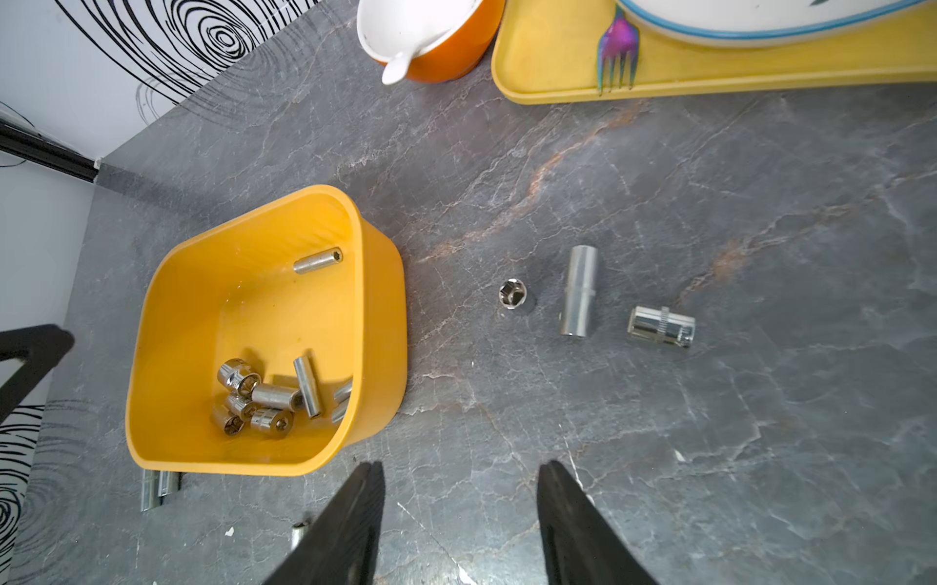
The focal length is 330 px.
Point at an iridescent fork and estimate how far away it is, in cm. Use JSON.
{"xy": [617, 49], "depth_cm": 20.6}
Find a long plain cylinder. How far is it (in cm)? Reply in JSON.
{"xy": [580, 291], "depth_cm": 18.0}
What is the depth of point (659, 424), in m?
0.165
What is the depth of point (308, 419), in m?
0.257
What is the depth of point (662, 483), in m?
0.160
